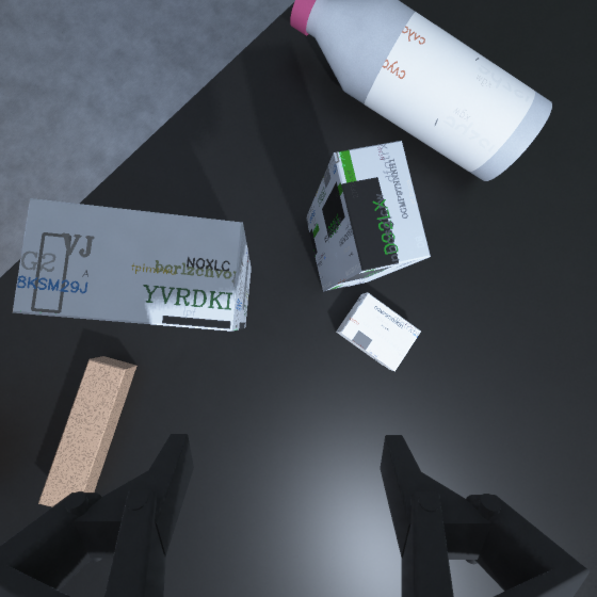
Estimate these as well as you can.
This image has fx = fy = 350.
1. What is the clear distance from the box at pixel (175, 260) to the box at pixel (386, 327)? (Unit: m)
0.073 m
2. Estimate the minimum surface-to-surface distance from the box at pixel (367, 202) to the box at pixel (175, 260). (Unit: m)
0.053 m
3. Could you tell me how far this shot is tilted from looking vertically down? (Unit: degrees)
7°
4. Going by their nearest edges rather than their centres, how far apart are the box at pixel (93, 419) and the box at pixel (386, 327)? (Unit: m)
0.156 m
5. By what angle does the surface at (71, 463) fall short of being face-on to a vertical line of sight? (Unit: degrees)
0°
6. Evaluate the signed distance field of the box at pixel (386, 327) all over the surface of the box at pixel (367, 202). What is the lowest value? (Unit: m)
0.009 m
